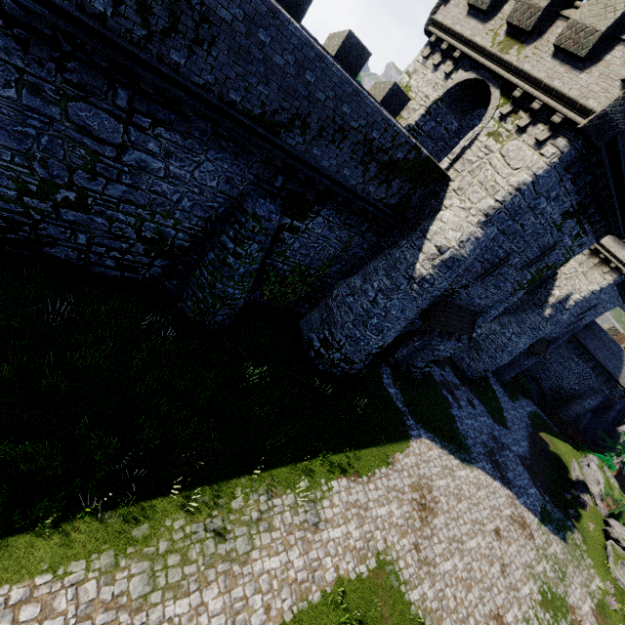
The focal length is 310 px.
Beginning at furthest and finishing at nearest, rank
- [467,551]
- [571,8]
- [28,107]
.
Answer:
[467,551], [571,8], [28,107]

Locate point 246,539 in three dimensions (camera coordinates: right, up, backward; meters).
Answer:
(-1.98, -6.81, -9.38)

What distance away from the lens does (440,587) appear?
41.1 feet

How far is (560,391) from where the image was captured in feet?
131

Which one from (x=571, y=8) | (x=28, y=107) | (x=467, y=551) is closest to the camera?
(x=28, y=107)

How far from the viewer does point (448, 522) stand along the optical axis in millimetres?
15117

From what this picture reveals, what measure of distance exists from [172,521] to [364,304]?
10.8m

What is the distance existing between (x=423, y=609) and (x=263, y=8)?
19073mm

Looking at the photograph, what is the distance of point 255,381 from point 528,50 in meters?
15.8

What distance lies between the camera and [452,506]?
16.1m

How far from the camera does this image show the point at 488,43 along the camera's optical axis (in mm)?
12453

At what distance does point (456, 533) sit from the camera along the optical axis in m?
15.0

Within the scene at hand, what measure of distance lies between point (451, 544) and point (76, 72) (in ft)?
70.2

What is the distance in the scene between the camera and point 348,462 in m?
13.6

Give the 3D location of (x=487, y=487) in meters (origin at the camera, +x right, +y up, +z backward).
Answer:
(10.82, -10.82, -19.30)

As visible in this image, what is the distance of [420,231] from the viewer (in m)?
13.7

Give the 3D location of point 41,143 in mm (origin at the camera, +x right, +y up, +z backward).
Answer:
(-7120, 4452, -8211)

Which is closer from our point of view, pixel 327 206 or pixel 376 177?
pixel 376 177

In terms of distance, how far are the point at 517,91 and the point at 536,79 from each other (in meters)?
0.66

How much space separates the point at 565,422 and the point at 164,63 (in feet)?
161

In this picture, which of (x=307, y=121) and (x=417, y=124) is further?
(x=417, y=124)

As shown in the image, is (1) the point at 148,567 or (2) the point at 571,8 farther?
(2) the point at 571,8

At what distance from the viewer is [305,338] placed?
17156 millimetres
